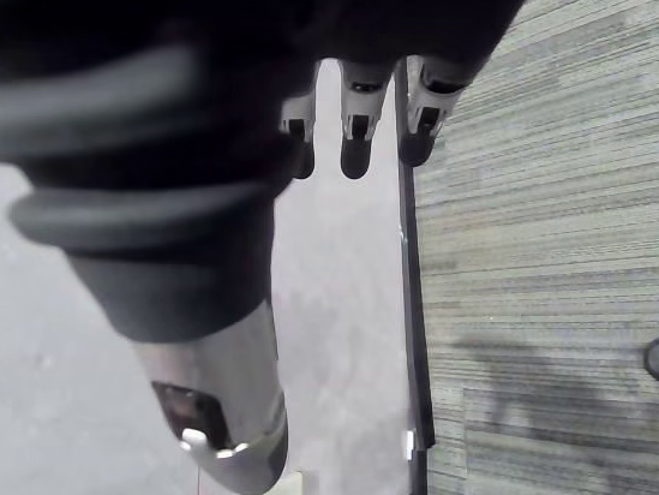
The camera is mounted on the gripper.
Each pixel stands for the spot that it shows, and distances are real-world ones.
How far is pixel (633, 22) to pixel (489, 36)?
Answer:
30.6 inches
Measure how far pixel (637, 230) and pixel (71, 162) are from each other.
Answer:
27.8 inches
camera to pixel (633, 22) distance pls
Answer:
24.4 inches
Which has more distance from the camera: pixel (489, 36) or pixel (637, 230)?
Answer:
pixel (637, 230)
